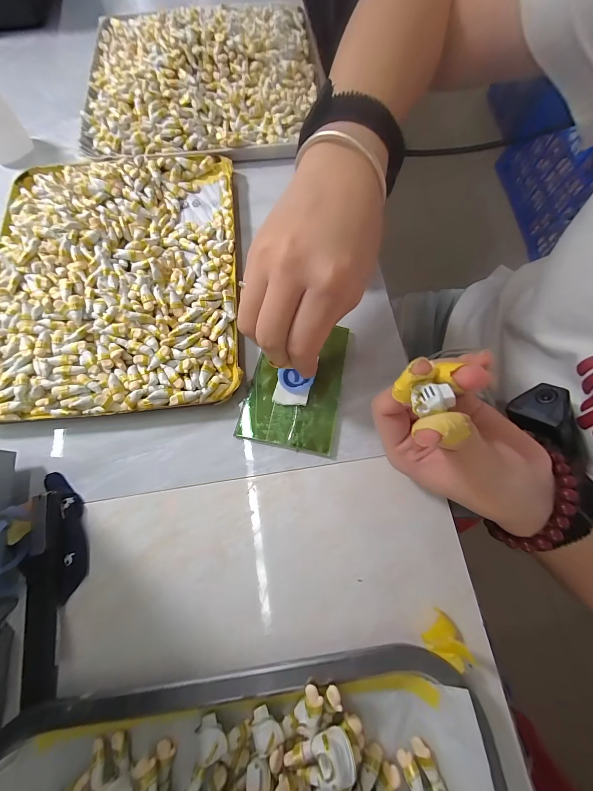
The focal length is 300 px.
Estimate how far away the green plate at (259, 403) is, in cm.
22.3
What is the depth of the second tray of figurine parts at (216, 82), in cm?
30.4
